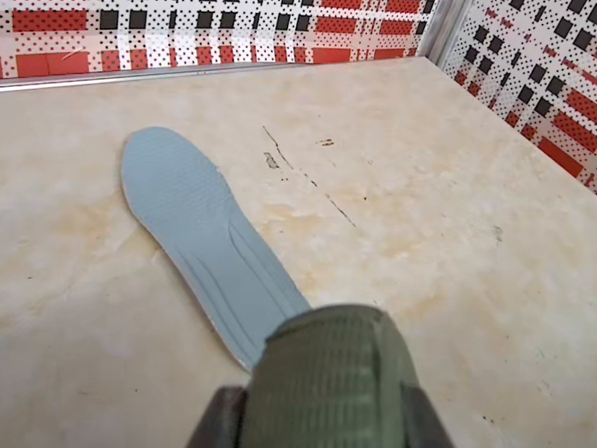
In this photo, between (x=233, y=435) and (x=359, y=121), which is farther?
(x=359, y=121)

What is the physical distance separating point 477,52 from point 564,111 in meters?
0.158

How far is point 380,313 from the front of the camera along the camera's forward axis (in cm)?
9.4

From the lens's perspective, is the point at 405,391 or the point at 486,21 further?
the point at 486,21

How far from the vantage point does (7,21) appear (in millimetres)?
447

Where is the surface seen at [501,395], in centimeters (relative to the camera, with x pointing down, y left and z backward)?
(10.9, -14.4, -36.2)

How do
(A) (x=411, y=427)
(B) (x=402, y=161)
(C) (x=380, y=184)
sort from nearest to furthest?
1. (A) (x=411, y=427)
2. (C) (x=380, y=184)
3. (B) (x=402, y=161)

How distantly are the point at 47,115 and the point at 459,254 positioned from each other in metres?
0.383

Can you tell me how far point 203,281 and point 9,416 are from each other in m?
0.124

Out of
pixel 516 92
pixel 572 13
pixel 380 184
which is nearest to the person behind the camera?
pixel 380 184

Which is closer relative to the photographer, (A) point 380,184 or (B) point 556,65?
(A) point 380,184

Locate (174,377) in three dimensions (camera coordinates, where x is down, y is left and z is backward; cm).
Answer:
(8.1, 7.2, -30.9)

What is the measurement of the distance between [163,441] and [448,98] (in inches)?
21.21

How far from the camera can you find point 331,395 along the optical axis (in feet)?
0.269

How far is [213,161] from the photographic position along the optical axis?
44.1 centimetres

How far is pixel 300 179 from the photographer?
45.7cm

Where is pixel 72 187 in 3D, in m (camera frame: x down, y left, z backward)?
(-0.029, 0.172, -0.381)

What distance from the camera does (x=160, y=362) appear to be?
31.3 cm

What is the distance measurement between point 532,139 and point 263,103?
1.363ft

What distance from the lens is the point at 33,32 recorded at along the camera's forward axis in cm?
46.7

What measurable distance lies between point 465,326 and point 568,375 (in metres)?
0.084

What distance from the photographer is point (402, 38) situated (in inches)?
28.70

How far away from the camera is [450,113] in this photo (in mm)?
626
